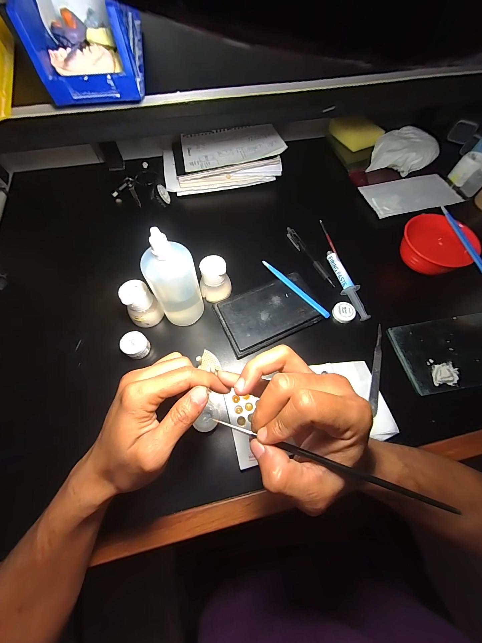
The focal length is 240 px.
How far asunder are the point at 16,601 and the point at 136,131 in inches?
21.59

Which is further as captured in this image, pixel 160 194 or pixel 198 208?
pixel 198 208

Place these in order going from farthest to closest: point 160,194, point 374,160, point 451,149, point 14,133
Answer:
point 451,149
point 374,160
point 160,194
point 14,133

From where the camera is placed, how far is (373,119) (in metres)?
0.56

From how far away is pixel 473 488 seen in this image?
0.23 m

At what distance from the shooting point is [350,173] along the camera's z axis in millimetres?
532

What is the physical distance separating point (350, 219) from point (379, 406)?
373 millimetres

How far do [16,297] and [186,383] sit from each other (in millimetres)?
384

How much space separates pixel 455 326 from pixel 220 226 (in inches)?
18.73

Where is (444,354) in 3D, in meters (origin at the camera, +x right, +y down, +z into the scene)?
(0.292, 0.048, 0.344)

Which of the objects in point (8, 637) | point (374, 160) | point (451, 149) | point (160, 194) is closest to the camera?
point (8, 637)

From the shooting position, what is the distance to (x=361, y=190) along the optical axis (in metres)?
0.50

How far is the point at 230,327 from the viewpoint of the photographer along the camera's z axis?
0.35 m

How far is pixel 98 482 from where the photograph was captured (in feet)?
0.63

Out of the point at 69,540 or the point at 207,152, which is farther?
the point at 207,152

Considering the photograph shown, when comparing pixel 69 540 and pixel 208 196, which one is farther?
pixel 208 196

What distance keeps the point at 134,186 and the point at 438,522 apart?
26.26 inches

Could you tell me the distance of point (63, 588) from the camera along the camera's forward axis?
20.3 centimetres

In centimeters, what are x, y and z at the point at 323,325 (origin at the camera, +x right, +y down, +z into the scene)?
(12.9, 0.6, 37.8)

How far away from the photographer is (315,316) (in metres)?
0.36

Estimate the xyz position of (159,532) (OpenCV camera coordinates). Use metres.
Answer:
(-0.087, 0.224, 0.254)

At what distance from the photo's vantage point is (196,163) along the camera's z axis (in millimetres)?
487

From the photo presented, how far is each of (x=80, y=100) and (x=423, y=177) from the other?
62.7cm
